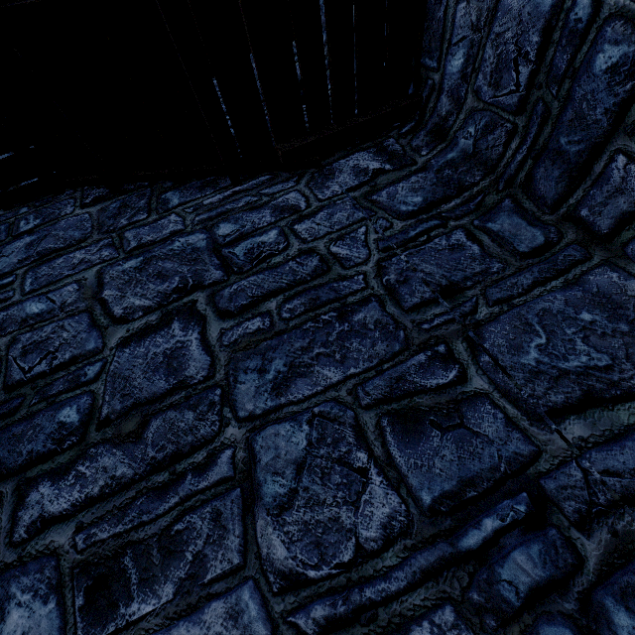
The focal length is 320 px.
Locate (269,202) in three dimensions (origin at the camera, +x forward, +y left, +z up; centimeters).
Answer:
(316, 48, 114)

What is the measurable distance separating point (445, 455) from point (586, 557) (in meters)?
0.67

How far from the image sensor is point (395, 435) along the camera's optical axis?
181 centimetres

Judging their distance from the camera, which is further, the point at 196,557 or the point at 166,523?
the point at 166,523

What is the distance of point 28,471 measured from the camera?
78.7 inches

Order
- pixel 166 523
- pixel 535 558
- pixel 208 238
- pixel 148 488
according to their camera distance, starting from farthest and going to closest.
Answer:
pixel 208 238, pixel 148 488, pixel 166 523, pixel 535 558

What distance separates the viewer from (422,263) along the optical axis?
8.07 feet

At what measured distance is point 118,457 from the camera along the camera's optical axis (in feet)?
6.45

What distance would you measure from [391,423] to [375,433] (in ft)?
0.36

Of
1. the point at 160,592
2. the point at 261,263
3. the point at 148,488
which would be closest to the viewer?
the point at 160,592

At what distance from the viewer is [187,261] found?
9.38 ft

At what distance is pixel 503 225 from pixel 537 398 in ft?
4.67

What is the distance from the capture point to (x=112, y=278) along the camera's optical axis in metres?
2.88

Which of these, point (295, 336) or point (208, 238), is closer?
point (295, 336)

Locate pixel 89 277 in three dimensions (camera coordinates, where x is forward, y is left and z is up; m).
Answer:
(2.93, 2.10, 0.37)

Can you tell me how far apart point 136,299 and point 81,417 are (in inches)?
39.1

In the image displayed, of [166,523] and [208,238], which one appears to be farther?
[208,238]

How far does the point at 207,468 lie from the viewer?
1854mm

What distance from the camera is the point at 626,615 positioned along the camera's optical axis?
4.27 feet

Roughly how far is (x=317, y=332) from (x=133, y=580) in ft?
5.47

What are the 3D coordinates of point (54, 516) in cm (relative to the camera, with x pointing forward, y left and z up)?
(183, 152, -115)

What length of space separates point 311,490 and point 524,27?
3268mm

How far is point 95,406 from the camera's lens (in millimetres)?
2186
